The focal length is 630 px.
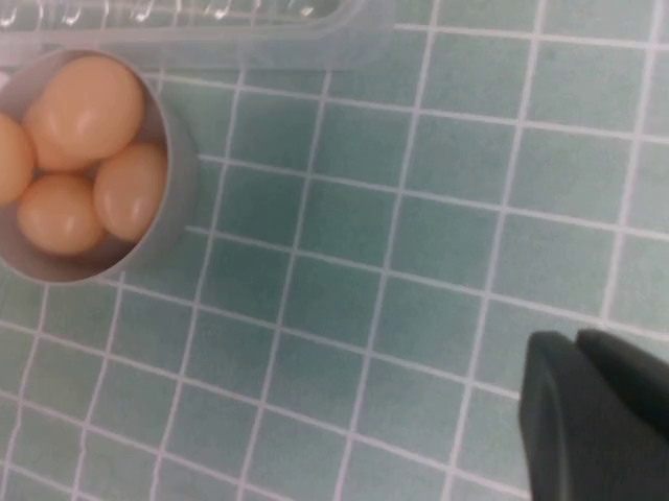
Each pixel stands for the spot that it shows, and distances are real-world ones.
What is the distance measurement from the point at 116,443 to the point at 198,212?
132 millimetres

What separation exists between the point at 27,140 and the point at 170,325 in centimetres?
11.5

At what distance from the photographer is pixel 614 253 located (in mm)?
265

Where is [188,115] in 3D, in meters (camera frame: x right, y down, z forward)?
(-0.074, -0.077, 0.340)

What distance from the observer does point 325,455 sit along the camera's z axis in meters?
0.302

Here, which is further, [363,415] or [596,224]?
[363,415]

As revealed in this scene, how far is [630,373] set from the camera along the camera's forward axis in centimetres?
9.0

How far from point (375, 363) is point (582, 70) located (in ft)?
0.522

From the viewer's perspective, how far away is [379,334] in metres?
0.297

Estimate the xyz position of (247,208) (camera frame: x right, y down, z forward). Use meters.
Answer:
(-0.041, -0.026, 0.325)

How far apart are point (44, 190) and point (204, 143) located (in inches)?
3.22

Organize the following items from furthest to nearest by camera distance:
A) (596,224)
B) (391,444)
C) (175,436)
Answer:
(175,436) > (391,444) > (596,224)

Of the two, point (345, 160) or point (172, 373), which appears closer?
point (345, 160)

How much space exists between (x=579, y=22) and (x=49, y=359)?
12.63 inches

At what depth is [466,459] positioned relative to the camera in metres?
0.280

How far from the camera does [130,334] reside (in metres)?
0.343

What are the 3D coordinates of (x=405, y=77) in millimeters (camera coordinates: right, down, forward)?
(38, -86, 303)

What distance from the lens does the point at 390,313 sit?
11.64 inches

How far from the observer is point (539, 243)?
10.85 inches

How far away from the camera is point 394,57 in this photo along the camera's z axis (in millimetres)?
305

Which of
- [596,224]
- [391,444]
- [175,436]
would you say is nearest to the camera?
[596,224]

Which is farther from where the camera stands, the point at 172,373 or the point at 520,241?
the point at 172,373
